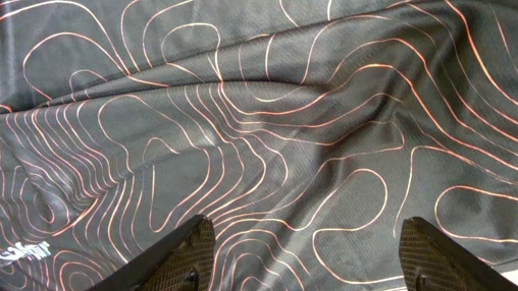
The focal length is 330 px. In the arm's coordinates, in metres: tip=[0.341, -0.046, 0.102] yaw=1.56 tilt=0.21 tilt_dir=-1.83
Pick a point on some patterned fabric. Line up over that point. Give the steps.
Patterned fabric: at (314, 84)
Going straight down, the gripper lands at: (345, 104)
Gap right in the image ≈ -0.018 m
Gap up in the image ≈ 0.010 m
Image right, in the arm's axes = (cos(yaw), sin(yaw)) = (cos(1.56), sin(1.56)) = (0.011, 1.000)
Image up, in the arm's axes = (-sin(yaw), cos(yaw)) = (-1.000, 0.011)
Move = gap right × image right + gap up × image up = -0.018 × (0.011, 1.000) + 0.010 × (-1.000, 0.011) = (-0.010, -0.018) m
New position = tip + move = (0.341, -0.046) + (-0.010, -0.018) = (0.331, -0.064) m
Distance to move = √((-0.010)² + (-0.018)²) = 0.021 m
Lined up before the move (within 0.02 m)? 0.021 ≥ 0.02, so no
